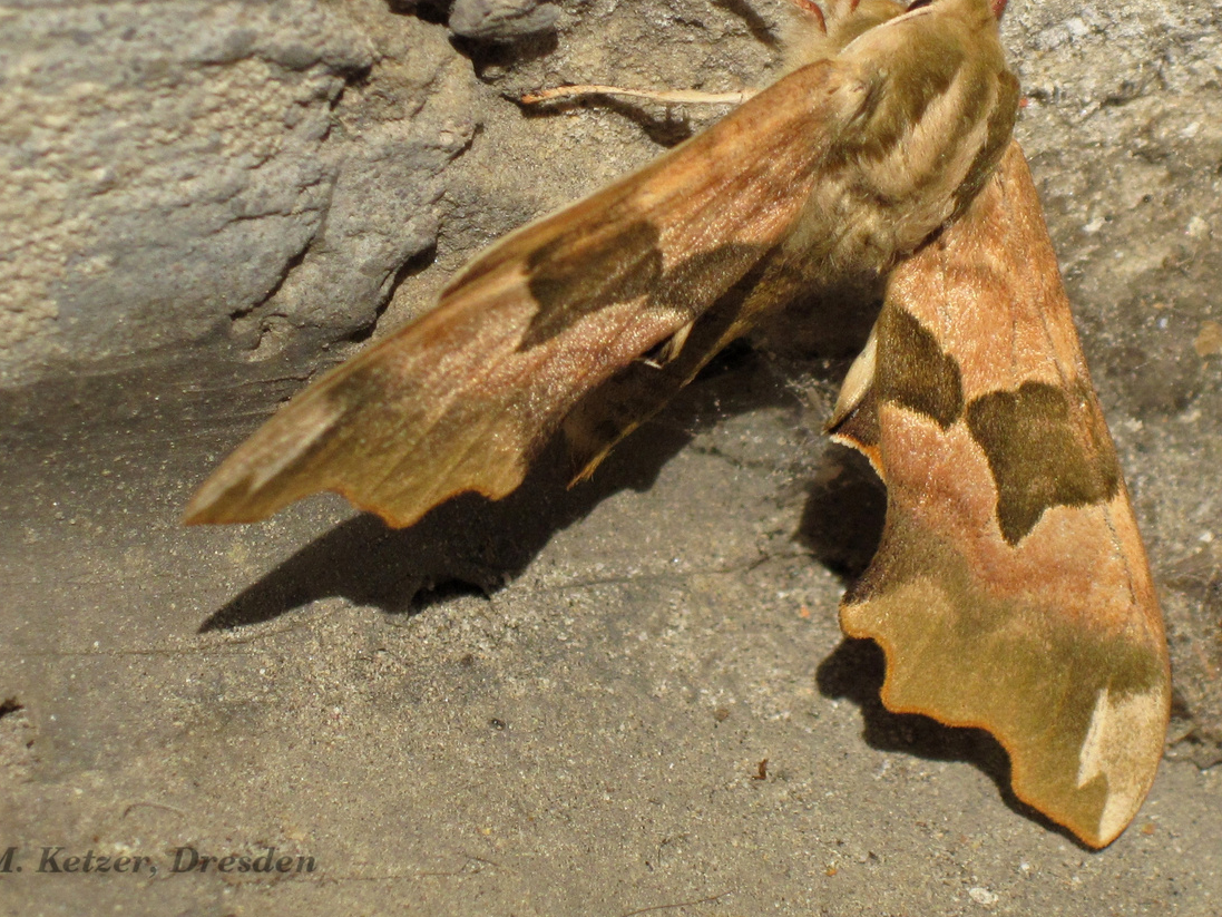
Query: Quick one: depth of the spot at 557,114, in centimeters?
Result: about 8 cm
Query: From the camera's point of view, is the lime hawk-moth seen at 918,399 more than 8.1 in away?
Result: no
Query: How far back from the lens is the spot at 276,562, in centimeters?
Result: about 8 cm
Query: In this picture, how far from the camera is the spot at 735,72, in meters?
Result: about 0.08 m
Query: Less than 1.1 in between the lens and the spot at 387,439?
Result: no
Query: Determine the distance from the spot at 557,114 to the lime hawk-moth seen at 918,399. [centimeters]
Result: about 2 cm
